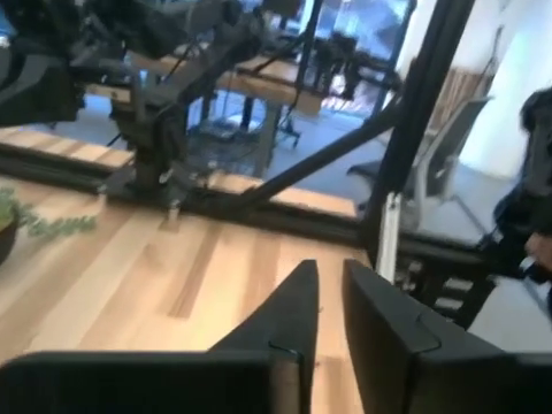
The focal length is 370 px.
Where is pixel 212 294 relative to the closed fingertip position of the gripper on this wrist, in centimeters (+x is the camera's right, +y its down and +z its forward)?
(-9.2, 8.4, 33.6)

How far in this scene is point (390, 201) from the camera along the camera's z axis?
0.548m

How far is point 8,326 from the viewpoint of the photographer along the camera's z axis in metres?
0.358

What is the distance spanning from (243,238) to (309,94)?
1475 mm

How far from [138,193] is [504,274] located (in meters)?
0.612

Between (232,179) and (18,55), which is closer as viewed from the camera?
(18,55)

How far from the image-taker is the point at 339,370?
1.244 ft

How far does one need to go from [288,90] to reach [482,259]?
1405mm

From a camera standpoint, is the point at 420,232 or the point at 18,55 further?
the point at 420,232

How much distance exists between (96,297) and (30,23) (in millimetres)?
268

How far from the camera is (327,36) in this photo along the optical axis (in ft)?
5.966

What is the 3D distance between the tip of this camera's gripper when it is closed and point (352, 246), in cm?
50.8

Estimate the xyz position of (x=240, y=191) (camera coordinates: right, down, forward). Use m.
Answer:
(-0.062, -0.028, 0.680)

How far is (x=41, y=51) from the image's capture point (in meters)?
0.345

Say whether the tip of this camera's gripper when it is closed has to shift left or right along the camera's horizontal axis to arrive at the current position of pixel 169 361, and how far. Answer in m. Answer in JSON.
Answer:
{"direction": "left", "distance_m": 0.027}

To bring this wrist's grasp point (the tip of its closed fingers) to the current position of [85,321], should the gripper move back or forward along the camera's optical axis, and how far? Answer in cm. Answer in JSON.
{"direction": "forward", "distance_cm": 27.0}

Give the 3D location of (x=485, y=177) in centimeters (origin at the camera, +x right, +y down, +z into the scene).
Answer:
(225.2, -31.5, 383.9)

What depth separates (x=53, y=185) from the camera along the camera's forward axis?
0.588m

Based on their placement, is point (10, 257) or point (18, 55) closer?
point (18, 55)

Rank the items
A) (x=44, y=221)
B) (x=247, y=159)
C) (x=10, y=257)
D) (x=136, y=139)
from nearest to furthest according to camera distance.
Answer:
(x=10, y=257) < (x=44, y=221) < (x=136, y=139) < (x=247, y=159)

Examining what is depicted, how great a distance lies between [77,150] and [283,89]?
4.075 ft

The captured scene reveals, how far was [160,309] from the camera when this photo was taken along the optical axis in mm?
410

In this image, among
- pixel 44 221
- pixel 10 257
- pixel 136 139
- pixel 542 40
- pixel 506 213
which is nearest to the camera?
pixel 10 257

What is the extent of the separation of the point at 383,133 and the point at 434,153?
1522 mm

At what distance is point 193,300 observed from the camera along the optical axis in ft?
1.415

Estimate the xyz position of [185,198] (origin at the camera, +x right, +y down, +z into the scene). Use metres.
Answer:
(-0.140, -0.013, 0.593)

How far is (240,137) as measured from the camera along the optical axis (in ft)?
9.716
